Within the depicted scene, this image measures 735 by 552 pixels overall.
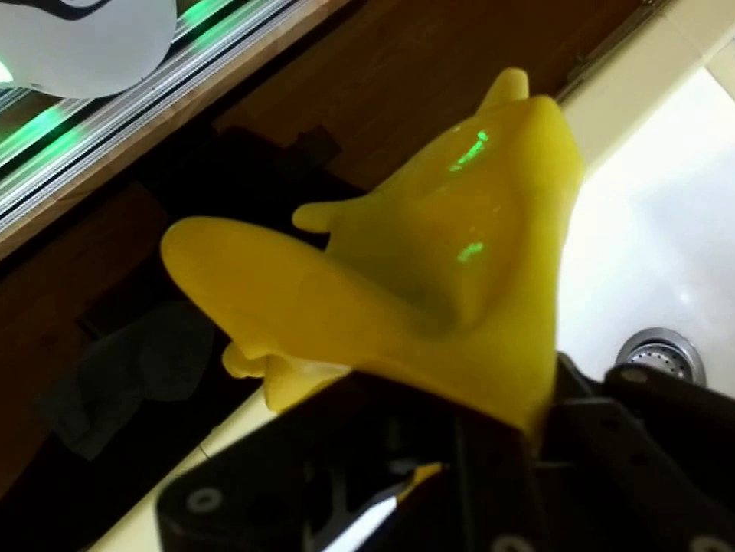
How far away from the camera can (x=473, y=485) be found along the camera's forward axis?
80 mm

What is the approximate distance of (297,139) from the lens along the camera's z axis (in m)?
1.202

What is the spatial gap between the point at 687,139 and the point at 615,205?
0.100 metres

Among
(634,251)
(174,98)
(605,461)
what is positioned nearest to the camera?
(605,461)

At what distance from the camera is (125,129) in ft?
1.504

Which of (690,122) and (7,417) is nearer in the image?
(690,122)

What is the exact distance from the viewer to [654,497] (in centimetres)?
7.7

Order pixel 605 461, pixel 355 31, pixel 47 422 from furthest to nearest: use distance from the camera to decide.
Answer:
pixel 355 31, pixel 47 422, pixel 605 461

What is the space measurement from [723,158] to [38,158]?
0.575 metres

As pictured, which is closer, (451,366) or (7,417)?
(451,366)

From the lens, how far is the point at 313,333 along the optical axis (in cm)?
11.5

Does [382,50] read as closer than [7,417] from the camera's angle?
No

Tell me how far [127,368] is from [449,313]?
1109 mm

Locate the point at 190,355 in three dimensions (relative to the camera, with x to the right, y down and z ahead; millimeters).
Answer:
(-357, 160, 1133)

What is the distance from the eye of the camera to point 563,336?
58.8 cm

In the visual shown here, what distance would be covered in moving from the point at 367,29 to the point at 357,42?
4.4cm

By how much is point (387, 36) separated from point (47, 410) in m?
1.123

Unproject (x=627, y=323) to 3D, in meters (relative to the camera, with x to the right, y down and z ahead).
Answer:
(0.282, 0.052, 0.608)

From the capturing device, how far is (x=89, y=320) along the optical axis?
1098 mm

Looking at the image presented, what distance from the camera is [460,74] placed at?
55.40 inches

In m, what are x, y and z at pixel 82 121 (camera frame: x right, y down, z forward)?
(-0.218, -0.118, 0.431)

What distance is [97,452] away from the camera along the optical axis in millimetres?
1100

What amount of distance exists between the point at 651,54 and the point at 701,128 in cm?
10.8
